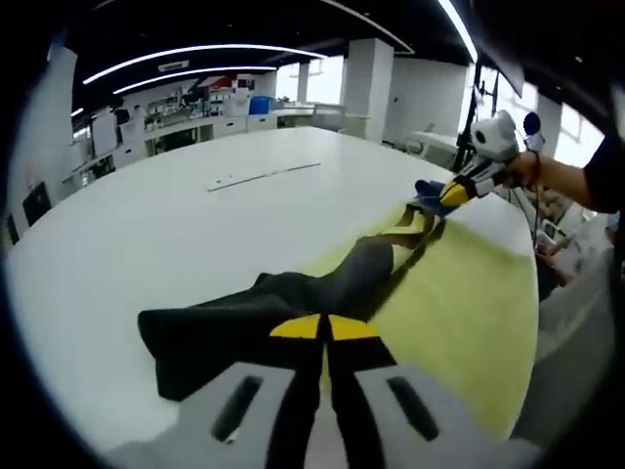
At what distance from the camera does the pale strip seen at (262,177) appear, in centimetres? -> It's 43.4 centimetres away.
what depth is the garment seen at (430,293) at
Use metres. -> It's roughly 0.198 metres from the lens.
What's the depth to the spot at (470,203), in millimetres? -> Somewhere near 422 millimetres.
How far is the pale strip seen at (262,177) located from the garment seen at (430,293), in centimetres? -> They're about 39.3 centimetres apart.
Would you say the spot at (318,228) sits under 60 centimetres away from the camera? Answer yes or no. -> Yes
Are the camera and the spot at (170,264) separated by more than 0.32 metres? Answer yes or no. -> No
